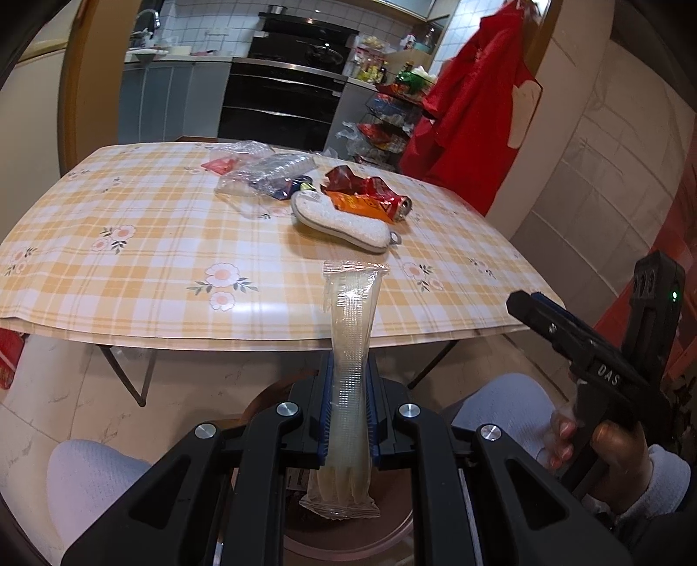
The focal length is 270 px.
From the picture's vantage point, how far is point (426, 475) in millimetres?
50

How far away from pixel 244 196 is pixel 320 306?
0.815ft

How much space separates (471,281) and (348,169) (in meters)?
0.313

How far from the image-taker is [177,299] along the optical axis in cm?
22.8

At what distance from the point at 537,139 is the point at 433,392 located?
1.037m

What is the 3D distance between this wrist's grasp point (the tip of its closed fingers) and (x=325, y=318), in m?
0.147

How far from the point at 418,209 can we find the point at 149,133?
5.449ft

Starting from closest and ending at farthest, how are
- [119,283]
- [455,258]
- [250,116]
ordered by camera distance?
[119,283] → [455,258] → [250,116]

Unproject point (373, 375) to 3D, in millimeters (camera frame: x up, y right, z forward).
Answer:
(-34, 10, 100)

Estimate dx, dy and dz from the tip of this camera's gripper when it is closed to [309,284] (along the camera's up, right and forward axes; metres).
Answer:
(0.040, -0.041, 0.173)

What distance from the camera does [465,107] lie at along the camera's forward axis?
25.88 inches

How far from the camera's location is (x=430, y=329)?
31.5cm

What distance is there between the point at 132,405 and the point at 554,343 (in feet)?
2.709

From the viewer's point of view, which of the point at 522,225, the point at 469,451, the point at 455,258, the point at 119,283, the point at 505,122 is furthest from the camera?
the point at 522,225

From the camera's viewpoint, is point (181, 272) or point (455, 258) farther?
point (455, 258)

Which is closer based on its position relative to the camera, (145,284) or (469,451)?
(469,451)

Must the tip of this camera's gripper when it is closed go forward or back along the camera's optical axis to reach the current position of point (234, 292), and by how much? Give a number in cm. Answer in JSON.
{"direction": "forward", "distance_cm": 12.9}

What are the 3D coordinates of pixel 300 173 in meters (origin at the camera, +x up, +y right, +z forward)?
(0.199, -0.079, 0.427)

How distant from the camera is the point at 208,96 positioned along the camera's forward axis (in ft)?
4.783

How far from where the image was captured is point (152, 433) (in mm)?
465

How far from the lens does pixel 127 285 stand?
0.213 metres

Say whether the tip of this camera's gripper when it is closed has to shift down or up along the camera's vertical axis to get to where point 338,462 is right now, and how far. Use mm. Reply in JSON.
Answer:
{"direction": "down", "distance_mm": 34}

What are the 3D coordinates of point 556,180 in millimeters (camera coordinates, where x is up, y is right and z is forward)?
(471, 902, 818)

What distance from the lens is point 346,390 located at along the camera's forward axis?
0.108 metres

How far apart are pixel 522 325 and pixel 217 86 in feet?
7.572

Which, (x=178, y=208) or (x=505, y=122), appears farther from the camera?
(x=505, y=122)

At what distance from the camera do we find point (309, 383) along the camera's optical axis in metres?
0.094
